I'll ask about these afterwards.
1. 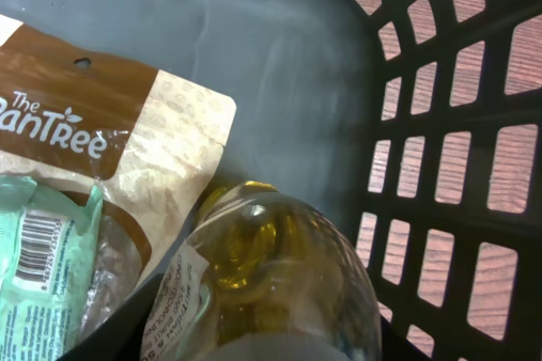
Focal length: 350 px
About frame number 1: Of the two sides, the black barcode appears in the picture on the left.
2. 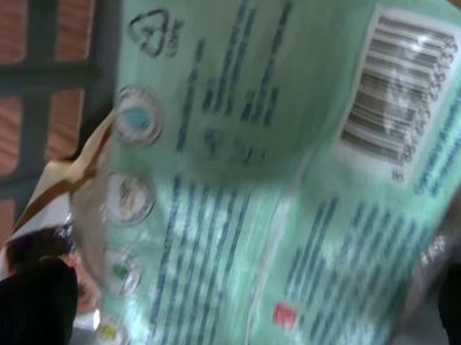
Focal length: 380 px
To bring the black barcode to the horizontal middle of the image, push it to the left.
